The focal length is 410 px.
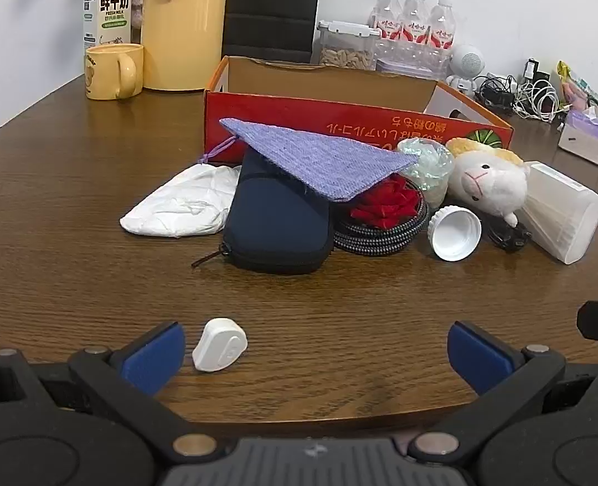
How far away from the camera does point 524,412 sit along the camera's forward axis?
6.9 cm

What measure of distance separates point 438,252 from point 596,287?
0.157m

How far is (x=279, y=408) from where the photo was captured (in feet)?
0.609

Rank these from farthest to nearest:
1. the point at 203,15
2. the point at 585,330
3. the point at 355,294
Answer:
the point at 203,15, the point at 355,294, the point at 585,330

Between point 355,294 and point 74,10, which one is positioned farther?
point 74,10

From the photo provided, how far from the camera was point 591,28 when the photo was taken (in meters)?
0.801

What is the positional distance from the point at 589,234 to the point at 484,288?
13.1 centimetres

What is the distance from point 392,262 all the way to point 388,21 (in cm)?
68.6

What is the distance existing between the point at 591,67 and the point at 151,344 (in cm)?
124.8

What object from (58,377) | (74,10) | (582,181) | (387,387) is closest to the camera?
(58,377)

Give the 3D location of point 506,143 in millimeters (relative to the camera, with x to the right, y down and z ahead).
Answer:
(229, -109, 407)

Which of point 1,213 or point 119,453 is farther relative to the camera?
point 1,213

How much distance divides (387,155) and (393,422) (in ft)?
0.671

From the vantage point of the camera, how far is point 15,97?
0.801 m

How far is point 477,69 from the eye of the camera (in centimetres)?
81.1

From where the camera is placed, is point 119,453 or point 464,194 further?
point 464,194

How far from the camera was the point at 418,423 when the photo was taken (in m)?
0.192

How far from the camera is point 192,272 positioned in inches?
10.23

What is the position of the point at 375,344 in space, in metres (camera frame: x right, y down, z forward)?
(0.043, 0.058, 0.226)

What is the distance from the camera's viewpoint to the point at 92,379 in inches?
3.10

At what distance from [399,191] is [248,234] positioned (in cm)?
11.5

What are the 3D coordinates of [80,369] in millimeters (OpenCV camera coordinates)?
(-50, 29, 82)

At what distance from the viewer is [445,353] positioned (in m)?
0.223
